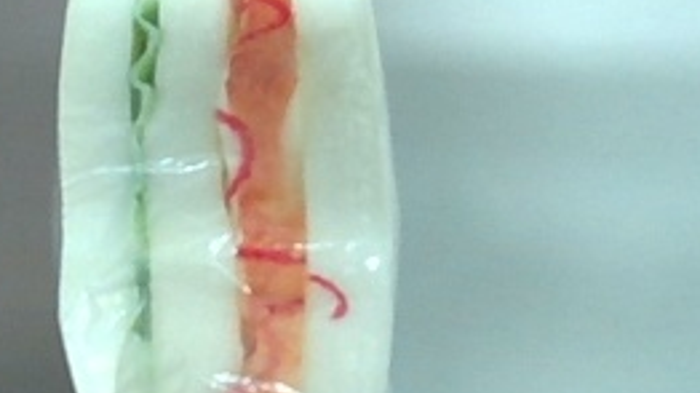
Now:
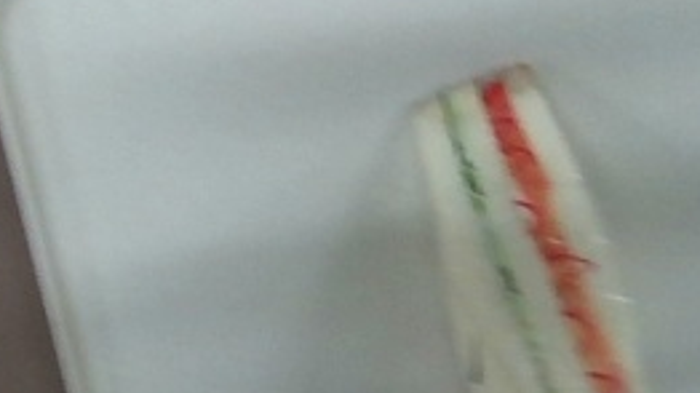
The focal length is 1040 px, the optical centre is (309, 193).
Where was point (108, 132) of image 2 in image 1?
hidden
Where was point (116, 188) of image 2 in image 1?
hidden
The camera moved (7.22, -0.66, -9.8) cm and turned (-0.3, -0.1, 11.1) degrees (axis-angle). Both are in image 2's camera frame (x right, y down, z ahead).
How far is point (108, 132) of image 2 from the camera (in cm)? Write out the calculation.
In image 1: hidden, so can't triangulate
Depth ~ 40.5 cm
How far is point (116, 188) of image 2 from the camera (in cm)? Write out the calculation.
In image 1: hidden, so can't triangulate
Depth ~ 41.2 cm
